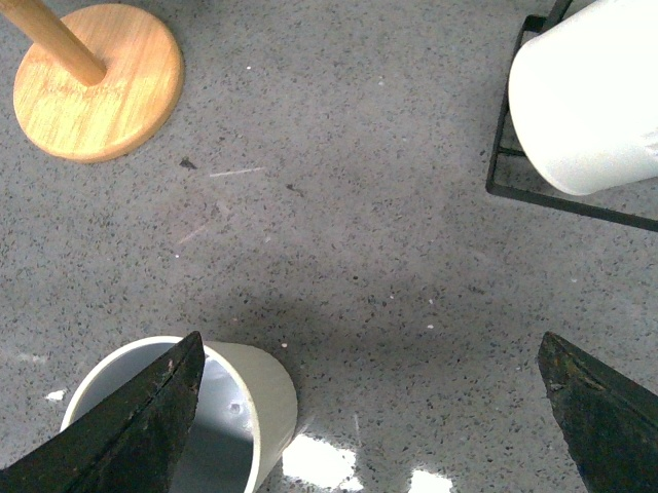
For alignment with the cup at (227, 418), would you move the gripper left or right? -> Left.
How much distance separates the camera from the cup at (227, 418)? [centimetres] -> Approximately 24 cm.
